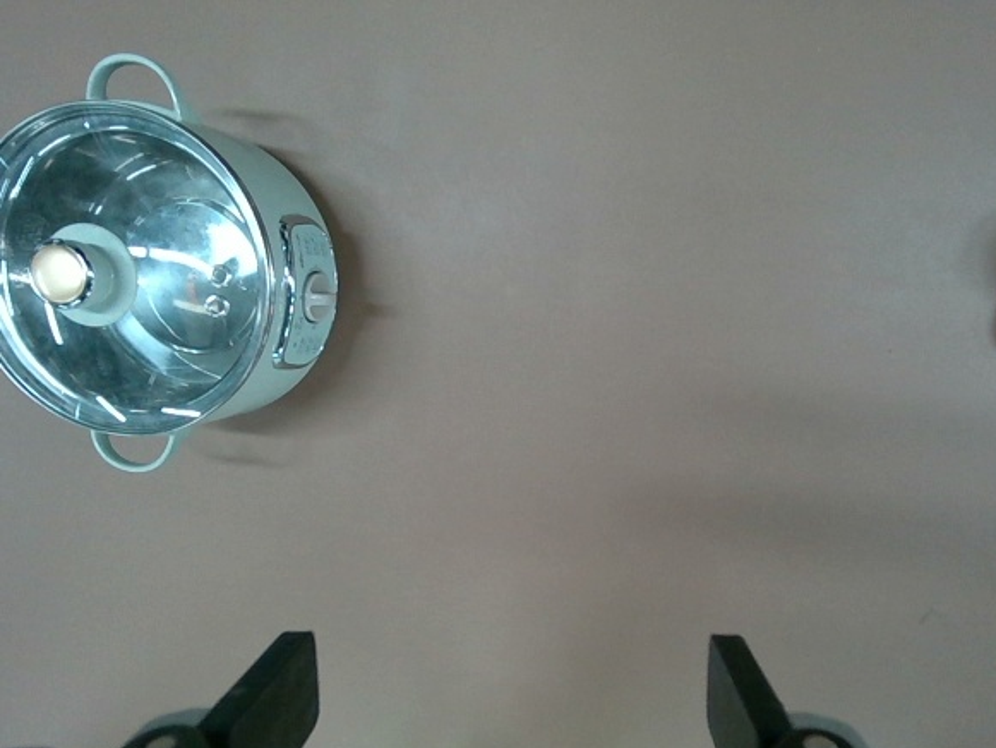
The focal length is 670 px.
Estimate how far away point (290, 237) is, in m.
0.498
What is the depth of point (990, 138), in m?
0.545
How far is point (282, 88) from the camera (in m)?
0.580
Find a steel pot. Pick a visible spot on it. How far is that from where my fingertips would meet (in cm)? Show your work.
Where the fingertips would meet: pixel (512, 670), depth: about 16.4 cm
Steel pot: pixel (168, 282), depth: about 56.1 cm
Forward = object depth - fingertip depth = 56.1 - 16.4 = 39.7 cm
Right of the fingertips: about -31.8 cm
Down from the fingertips: about -17.9 cm
Straight-line distance = sqrt(forward^2 + right^2 + down^2) = sqrt(39.7^2 + (-31.8)^2 + (-17.9)^2) = 53.9 cm
